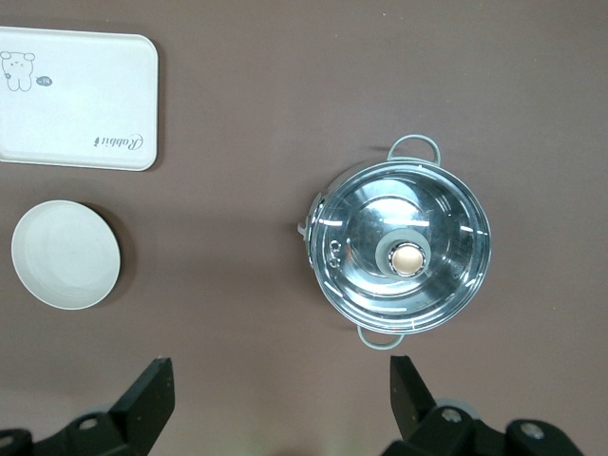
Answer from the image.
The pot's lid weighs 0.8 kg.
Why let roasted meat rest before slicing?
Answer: Resting helps the meat keep more of its juices when it is cut.
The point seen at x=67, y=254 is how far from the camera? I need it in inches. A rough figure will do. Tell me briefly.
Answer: 26 inches or so.
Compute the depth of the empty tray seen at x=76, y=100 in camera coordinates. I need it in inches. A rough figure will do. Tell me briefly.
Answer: Close to 25 inches.
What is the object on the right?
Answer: A lidded pot with two handles
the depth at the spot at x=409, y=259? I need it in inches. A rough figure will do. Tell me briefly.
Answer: Depth: 18 inches.
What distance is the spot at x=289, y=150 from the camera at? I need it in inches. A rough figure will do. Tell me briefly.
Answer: 24 inches.
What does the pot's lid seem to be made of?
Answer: It seems to be made of clear glass with a metal rim.
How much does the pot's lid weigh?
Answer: The pot's lid weighs 0.8 kg.
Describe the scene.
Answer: A white tray with a small bear drawing and a round white dish sit on the left of a plain brownish surface. A pot with a see-through lid and pale handles is on the right. Two black gripper fingers reach in from the bottom edge.
